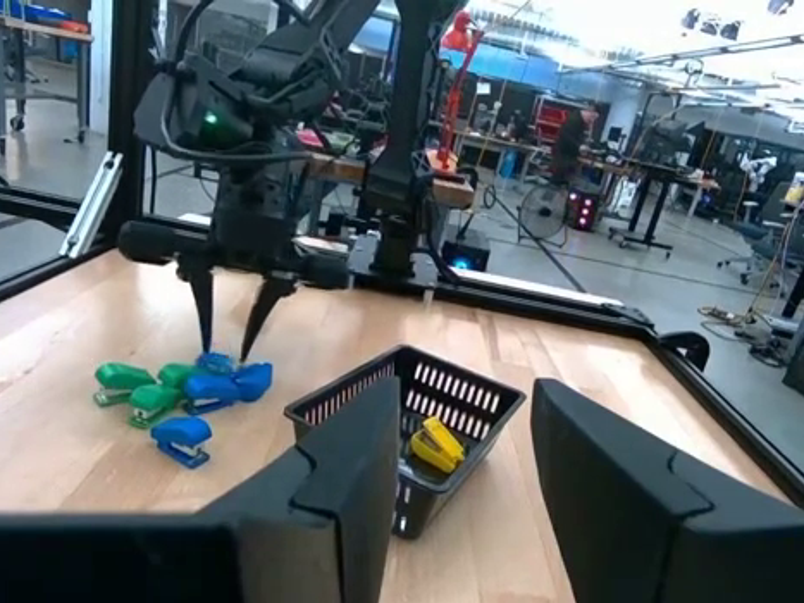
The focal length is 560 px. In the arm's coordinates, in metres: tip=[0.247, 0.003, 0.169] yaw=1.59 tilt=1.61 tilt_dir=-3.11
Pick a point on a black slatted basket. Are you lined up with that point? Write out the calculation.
Black slatted basket: at (446, 393)
Spot straight below the gripper: below the image
Offset right in the image ~ 0.042 m
Offset up in the image ~ 0.312 m
Image right, in the arm's axes = (cos(yaw), sin(yaw)) = (cos(1.59), sin(1.59)) = (-0.019, 1.000)
Image up, in the arm's axes = (-sin(yaw), cos(yaw)) = (-1.000, -0.019)
Move = offset right * image right + offset up * image up = 0.042 * (-0.019, 1.000) + 0.312 * (-1.000, -0.019) = (-0.313, 0.036) m
Target = tip + move = (0.247, 0.003) + (-0.313, 0.036) = (-0.066, 0.039) m
Length of the move = sqrt((-0.313)**2 + 0.036**2) = 0.315 m
Lined up (within 0.02 m)? 0.315 >= 0.02, so no
